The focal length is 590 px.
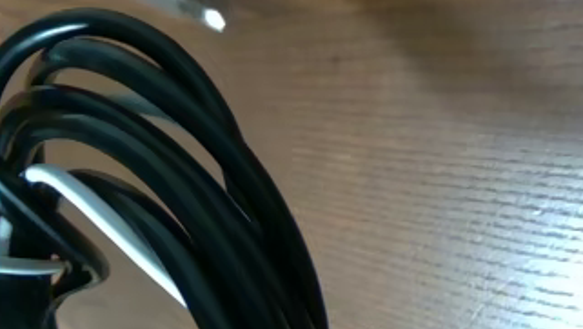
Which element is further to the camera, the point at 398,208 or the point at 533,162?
the point at 398,208

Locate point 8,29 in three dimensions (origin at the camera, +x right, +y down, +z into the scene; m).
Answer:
(-0.187, -0.088, 0.391)

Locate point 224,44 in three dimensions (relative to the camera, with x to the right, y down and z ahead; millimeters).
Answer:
(-28, -50, 249)

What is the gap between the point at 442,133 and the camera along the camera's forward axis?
0.19 m

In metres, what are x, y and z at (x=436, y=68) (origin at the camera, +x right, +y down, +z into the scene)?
(0.045, -0.030, 0.185)

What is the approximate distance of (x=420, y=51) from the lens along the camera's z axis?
188 millimetres

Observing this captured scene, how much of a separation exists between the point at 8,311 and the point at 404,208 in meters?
0.13

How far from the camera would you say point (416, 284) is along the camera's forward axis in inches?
8.40

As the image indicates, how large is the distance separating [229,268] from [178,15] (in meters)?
0.20

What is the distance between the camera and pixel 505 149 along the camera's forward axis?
176 mm

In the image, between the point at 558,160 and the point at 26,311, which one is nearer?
the point at 26,311

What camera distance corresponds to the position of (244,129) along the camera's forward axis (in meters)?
0.26

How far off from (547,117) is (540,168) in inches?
0.60

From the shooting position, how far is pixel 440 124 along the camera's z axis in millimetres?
190

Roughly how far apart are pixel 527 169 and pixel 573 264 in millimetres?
31

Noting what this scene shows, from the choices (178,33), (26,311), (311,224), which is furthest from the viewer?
(178,33)

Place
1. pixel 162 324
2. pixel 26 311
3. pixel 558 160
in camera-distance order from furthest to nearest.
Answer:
pixel 162 324
pixel 558 160
pixel 26 311

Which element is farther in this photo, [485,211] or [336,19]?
[336,19]

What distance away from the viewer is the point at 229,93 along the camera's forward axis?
0.838ft

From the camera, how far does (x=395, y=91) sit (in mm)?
198

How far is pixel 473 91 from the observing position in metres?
0.18

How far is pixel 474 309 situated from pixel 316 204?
0.07m

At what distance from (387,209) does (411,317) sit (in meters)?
0.04
